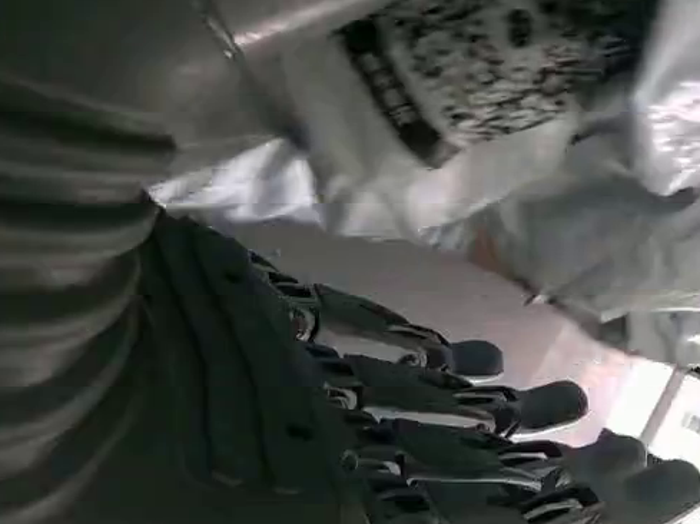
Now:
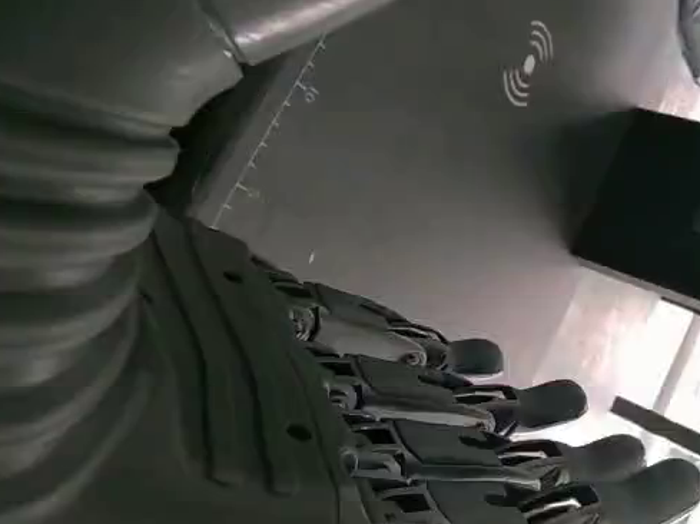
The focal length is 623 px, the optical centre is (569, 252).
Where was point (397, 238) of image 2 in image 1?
[358, 290]
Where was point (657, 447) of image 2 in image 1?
hidden
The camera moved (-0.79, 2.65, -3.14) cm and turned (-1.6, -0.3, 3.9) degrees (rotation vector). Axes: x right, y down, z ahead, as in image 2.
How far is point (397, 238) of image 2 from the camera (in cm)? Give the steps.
In image 1: (358, 290)
Lens distortion: small
With the camera's turn undone = (358, 290) rotated by (1.6, 0.3, -3.9) degrees = (364, 287)
Parallax in y = 287 - 238 = 49 px
Pixels from centre = 287 - 252 = 35 px
Depth = (focal length * move down - pixels from centre * move ahead) / parallax = (623 * 2.65 - 35 * (-3.14)) / 49 = (1650.95 - (-109.9)) / 49 = 1760.85 / 49 = 35.9 cm
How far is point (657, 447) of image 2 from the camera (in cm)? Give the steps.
In image 1: hidden, so can't triangulate
Depth ~ 284.7 cm
